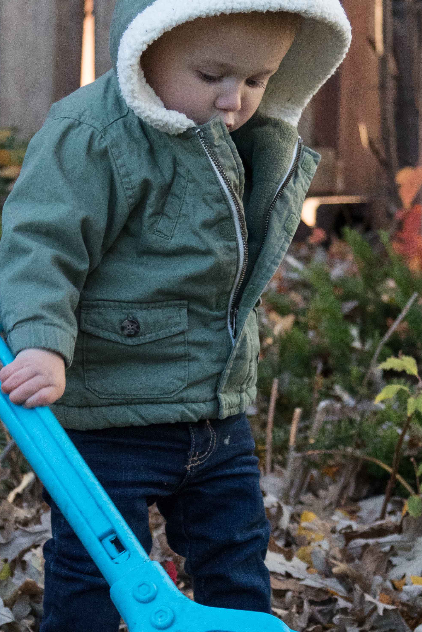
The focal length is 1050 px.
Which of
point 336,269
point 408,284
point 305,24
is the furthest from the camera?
point 336,269

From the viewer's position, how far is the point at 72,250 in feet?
5.64

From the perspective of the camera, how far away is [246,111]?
5.99 ft

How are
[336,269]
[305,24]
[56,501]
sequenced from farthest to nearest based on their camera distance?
[336,269], [305,24], [56,501]

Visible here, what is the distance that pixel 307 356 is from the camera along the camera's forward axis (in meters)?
3.13

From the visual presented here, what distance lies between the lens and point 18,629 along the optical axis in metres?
2.04

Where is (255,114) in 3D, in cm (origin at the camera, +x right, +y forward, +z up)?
(8, 200, 38)

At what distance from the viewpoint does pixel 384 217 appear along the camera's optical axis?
4864 mm

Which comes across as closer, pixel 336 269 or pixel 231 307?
pixel 231 307

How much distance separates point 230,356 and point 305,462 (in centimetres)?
87

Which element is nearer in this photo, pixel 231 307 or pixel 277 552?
pixel 231 307

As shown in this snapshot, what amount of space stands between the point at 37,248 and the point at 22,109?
2.74 m

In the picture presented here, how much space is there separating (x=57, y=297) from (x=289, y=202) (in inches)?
20.1

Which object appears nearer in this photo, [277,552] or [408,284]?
[277,552]

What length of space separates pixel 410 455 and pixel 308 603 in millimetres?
586

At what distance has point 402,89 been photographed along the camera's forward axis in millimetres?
4762

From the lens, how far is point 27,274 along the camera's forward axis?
5.47 ft

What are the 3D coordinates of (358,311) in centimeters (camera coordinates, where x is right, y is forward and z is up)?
(52, 374, 1)

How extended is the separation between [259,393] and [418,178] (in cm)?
151

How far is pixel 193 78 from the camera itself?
176 cm

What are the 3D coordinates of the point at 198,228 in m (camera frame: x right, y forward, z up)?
(-0.02, 1.80, 0.15)

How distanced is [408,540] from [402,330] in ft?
3.43

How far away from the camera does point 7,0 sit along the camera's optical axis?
4.21 m
